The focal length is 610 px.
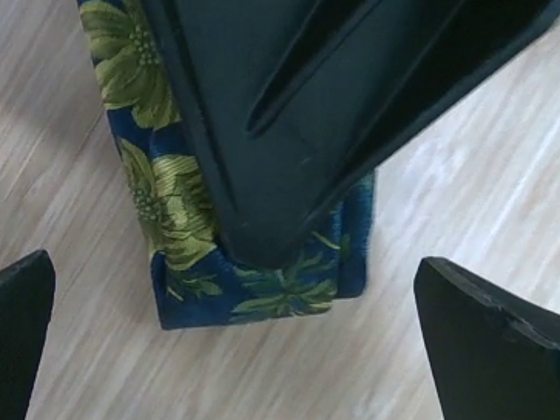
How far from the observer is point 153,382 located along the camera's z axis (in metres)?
0.178

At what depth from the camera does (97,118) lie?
0.554 ft

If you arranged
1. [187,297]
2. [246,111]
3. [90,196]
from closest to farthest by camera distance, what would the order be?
[246,111], [187,297], [90,196]

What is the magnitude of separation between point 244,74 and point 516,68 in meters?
0.111

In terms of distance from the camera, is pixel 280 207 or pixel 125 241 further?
pixel 125 241

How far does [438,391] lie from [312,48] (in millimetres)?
84

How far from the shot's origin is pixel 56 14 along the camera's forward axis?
0.165 m

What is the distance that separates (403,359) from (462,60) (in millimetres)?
111

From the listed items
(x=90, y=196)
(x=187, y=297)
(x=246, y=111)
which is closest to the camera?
(x=246, y=111)

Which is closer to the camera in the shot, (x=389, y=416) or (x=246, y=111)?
(x=246, y=111)

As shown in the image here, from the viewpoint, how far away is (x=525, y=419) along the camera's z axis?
96 mm

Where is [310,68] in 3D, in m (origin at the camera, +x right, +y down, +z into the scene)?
(0.005, -0.022, 0.096)

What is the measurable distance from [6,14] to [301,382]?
0.135m

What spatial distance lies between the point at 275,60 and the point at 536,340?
0.059 m

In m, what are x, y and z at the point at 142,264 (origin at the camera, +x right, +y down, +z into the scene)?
(-0.040, 0.016, 0.174)

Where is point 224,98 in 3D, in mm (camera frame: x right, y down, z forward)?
(-9, -18, 99)

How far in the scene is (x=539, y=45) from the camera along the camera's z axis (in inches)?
7.01

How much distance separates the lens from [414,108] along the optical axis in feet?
0.337

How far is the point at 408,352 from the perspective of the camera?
184 millimetres

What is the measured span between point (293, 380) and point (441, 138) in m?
0.083

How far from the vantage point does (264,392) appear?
7.12 inches

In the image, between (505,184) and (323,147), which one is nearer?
(323,147)

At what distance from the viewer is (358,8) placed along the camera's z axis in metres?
0.087
